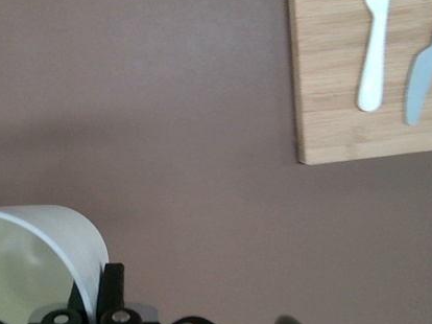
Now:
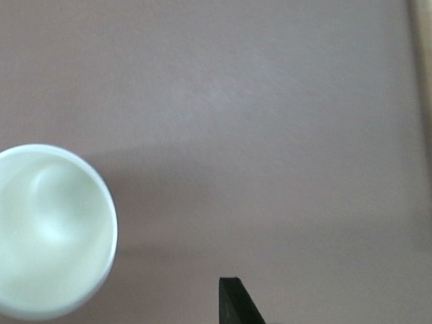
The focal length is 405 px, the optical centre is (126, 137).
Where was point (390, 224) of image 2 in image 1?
[267, 148]
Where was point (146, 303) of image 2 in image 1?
[119, 196]
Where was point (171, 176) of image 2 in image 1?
[134, 118]
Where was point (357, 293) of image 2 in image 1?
[245, 189]
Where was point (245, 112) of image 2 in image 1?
[181, 78]
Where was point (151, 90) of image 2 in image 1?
[122, 64]
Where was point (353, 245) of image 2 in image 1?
[244, 160]
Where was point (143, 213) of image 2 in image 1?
[117, 142]
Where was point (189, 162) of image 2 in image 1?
[146, 110]
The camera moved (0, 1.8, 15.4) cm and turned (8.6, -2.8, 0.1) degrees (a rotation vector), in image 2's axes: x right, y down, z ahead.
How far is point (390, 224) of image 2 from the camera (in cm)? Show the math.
Same point in image 1: (267, 148)
Lens distortion: small
With the camera's turn undone = (267, 148) rotated by (-8.6, 2.8, -0.1) degrees = (292, 210)
Disparity in x = 292 - 390 = -98 px
Pixels from centre = 292 - 126 = 166 px
Depth = (focal length · move right - pixels from centre · move ahead) / disparity = (405 · 0 - 166 · 15.4) / (-98) = (0 - 2556.4) / (-98) = -2556.4 / (-98) = 26.1 cm
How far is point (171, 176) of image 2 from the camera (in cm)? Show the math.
Same point in image 1: (134, 118)
Lens distortion: small
With the camera's turn undone = (134, 118) rotated by (-8.6, 2.8, -0.1) degrees = (154, 179)
Disparity in x = 154 - 171 = -17 px
Pixels from centre = 154 - 126 = 28 px
Depth = (focal length · move right - pixels from centre · move ahead) / disparity = (405 · 0 - 28 · 15.4) / (-17) = (0 - 431.2) / (-17) = -431.2 / (-17) = 25.4 cm
